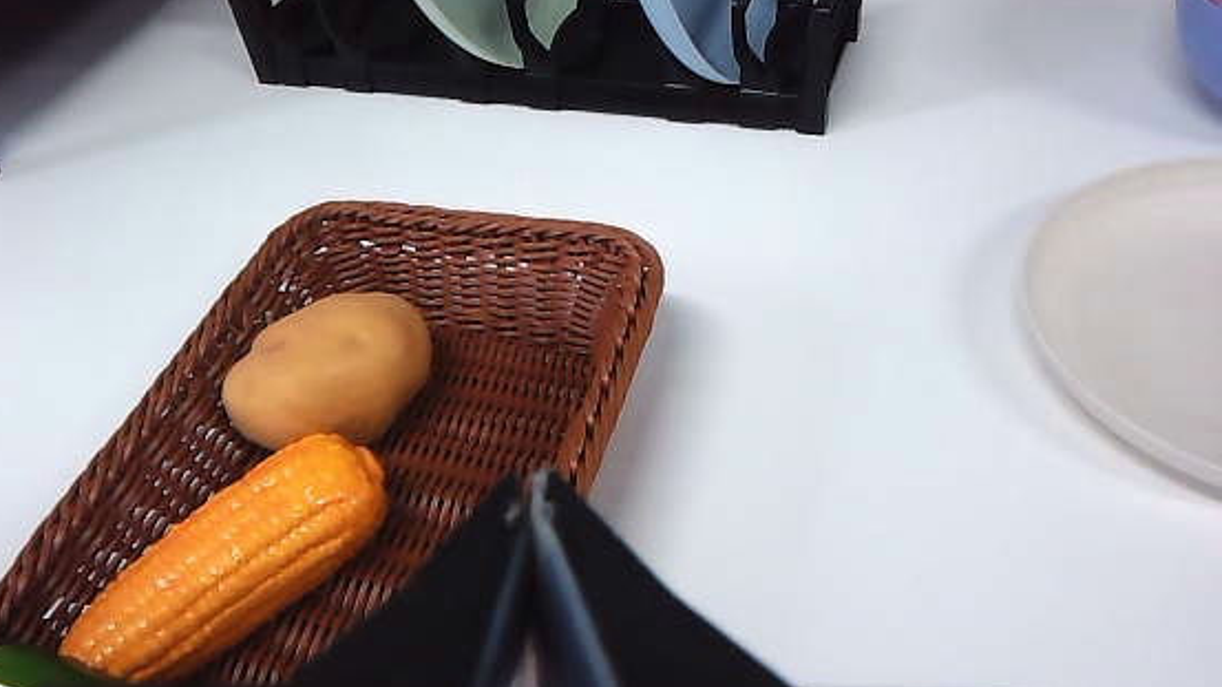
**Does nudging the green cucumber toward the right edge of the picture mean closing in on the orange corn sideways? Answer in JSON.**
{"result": "yes"}

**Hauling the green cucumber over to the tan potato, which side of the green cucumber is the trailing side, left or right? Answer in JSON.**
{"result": "left"}

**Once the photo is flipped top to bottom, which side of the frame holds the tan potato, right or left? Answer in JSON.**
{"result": "left"}

